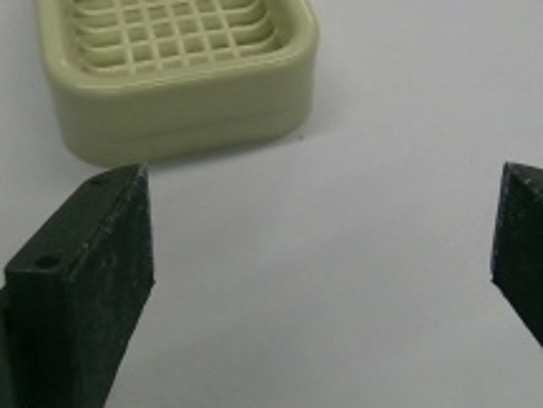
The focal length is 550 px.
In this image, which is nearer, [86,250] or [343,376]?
[86,250]

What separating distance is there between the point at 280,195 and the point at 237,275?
0.030 meters

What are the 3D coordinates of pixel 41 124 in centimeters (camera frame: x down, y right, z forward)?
(-2.7, -7.7, 18.0)

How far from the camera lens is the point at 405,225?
17.0cm

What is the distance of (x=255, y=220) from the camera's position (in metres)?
0.167

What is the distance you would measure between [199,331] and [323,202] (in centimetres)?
5.5

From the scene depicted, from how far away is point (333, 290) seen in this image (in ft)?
0.515

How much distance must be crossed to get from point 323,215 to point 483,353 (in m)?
0.059

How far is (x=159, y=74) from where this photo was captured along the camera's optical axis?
153 mm

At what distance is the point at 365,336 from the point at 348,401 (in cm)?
1.8

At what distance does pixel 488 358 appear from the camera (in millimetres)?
150

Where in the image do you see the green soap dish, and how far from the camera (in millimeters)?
[174, 6], 193 millimeters

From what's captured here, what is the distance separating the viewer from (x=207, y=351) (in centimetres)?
14.5

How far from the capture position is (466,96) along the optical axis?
0.201m

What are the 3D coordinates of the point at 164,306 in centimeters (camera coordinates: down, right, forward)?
(2.8, -2.9, 15.1)

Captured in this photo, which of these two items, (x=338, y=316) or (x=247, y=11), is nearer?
(x=338, y=316)

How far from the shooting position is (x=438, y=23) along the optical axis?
0.732 feet

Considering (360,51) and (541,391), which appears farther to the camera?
(360,51)
